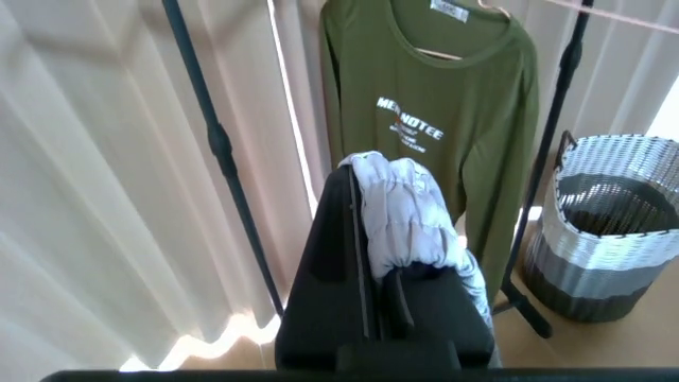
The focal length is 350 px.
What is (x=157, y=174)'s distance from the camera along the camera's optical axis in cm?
78.4

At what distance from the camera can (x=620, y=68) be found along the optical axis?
1.078m

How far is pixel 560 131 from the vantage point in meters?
1.145

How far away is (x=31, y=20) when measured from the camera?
524mm

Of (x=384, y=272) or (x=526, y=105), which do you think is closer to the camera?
(x=384, y=272)

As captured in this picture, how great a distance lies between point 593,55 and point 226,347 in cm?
147.9

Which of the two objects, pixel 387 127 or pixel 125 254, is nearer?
pixel 387 127

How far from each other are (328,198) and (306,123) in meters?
0.669

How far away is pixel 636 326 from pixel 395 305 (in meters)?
1.376

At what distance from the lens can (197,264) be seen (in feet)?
3.219

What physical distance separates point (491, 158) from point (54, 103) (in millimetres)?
741

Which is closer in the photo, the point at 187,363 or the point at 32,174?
the point at 32,174

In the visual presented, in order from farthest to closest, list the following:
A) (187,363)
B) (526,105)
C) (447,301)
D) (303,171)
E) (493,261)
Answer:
(187,363) > (303,171) > (493,261) > (526,105) > (447,301)

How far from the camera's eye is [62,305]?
0.888 m

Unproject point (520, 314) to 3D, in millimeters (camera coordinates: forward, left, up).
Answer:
(1102, -598, -400)

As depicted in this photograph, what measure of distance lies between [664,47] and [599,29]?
1.188ft

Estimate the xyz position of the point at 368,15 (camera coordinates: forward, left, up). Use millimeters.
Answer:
(583, -58, 296)

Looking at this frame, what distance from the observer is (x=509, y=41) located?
448 millimetres

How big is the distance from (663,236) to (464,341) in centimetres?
95.6

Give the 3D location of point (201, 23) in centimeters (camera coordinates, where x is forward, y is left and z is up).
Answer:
(65.0, 25.1, 31.4)

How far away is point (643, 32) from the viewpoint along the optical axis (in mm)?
1021

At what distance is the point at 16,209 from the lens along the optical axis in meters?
0.706

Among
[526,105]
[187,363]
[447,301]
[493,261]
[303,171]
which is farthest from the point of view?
[187,363]
